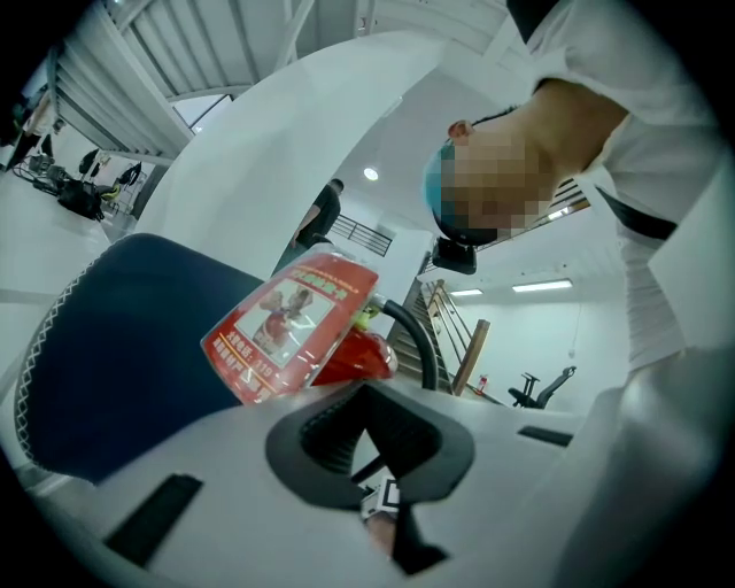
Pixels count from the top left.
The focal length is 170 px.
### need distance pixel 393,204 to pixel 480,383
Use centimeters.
643.7

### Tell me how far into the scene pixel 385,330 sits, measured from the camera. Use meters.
2.198

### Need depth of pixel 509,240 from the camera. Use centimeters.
237.6

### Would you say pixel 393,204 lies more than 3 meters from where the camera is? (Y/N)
Y

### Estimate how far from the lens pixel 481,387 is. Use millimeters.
2795

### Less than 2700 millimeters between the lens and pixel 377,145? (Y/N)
N

